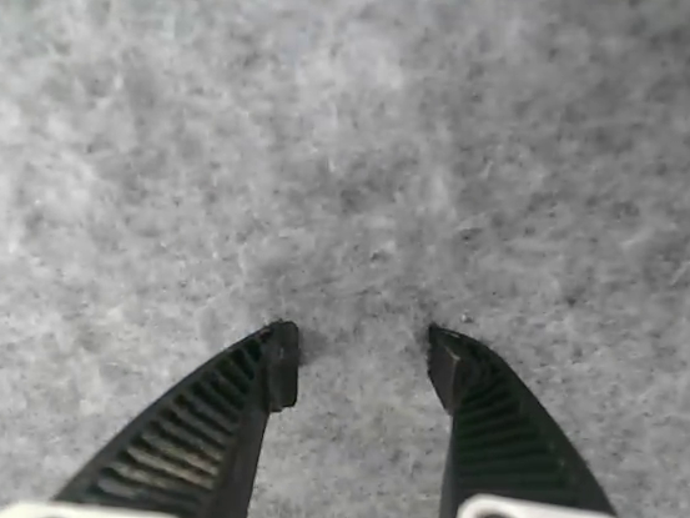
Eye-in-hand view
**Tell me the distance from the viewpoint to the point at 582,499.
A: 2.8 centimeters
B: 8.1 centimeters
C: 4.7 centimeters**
B

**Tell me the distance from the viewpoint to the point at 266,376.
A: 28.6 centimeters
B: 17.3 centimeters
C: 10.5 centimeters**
C

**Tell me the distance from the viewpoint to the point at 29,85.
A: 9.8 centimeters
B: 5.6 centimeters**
A

